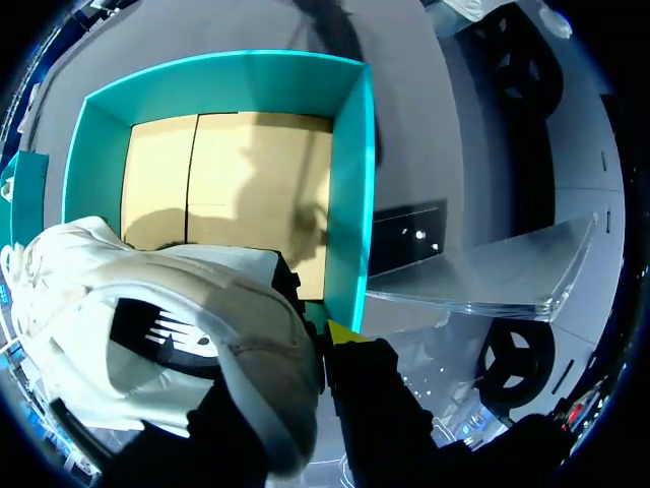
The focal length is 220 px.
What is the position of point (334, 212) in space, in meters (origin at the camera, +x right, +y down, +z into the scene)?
(0.021, -0.039, 0.274)

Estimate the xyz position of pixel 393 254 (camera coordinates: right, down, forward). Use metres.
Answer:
(0.124, 0.019, 0.340)

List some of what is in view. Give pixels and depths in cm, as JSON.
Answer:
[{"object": "box", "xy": [350, 183], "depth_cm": 21.4}]

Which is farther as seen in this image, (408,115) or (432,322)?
(432,322)

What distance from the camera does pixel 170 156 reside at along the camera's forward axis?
0.255 m

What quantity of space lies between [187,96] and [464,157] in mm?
501

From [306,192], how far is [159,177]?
0.235 m

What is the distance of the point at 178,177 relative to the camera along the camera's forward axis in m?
0.263

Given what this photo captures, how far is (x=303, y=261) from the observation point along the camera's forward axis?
314 millimetres

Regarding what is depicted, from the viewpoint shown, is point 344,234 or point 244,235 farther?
point 244,235

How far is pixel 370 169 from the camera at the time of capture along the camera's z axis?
17.2 cm

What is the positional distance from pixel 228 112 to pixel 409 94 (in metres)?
0.325

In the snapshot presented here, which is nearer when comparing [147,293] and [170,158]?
[147,293]

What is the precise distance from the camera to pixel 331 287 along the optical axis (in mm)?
280

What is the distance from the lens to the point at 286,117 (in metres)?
0.280

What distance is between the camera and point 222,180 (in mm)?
279

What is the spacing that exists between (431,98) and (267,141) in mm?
337

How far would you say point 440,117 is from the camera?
0.325m
